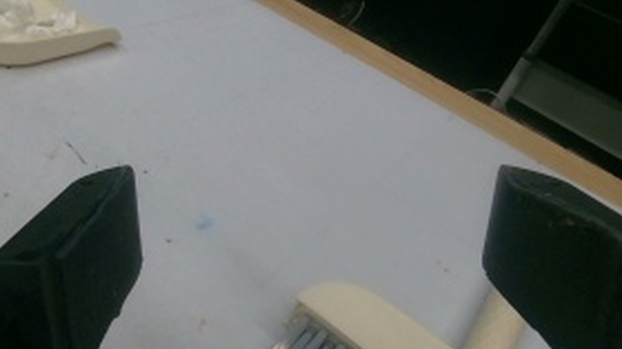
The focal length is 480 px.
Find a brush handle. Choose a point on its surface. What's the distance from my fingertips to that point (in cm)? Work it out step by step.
Where the fingertips would meet: at (312, 208), depth ≈ 11.2 cm
Brush handle: at (489, 347), depth ≈ 24.2 cm
Forward = object depth - fingertip depth = 24.2 - 11.2 = 13.0 cm
Right of the fingertips ≈ 10.0 cm
Down from the fingertips ≈ 7.8 cm
Total distance = √(forward² + right² + down²) = √(13.0² + 10.0² + 7.8²) = 18.2 cm
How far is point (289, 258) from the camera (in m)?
0.255
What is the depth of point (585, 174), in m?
0.440
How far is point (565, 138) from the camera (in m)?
1.551
